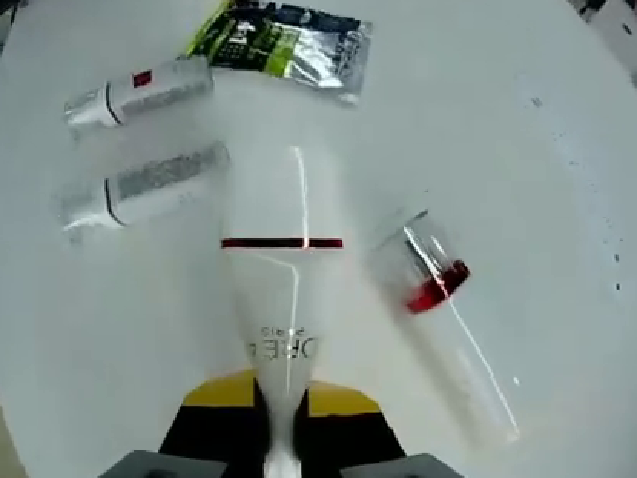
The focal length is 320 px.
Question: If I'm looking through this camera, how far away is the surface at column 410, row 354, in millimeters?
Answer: roughly 198 mm

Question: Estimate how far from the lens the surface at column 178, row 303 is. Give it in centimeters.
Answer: roughly 18.5 cm

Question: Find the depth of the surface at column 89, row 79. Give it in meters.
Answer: roughly 0.219 m

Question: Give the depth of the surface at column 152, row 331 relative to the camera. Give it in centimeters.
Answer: roughly 17.8 cm

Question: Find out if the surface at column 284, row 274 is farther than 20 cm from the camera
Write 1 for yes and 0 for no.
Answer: 0

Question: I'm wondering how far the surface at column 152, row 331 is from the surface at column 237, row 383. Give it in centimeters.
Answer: roughly 11.5 cm

